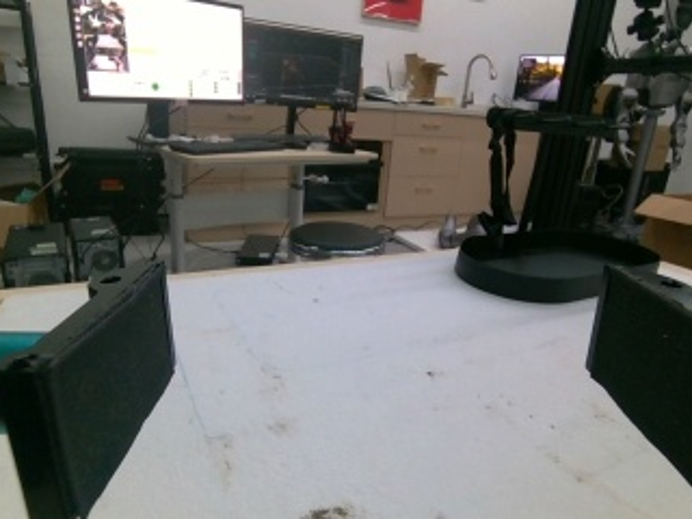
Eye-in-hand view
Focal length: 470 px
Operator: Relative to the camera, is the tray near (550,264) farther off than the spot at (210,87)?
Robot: no
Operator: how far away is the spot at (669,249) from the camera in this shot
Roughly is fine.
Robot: Maybe 209 cm.
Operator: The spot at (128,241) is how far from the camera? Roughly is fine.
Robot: Somewhere near 262 cm.
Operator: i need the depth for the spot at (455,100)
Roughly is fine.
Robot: 358 cm.
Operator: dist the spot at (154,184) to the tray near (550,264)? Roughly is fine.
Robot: approx 239 cm
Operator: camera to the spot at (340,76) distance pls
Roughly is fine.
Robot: Roughly 207 cm from the viewpoint.
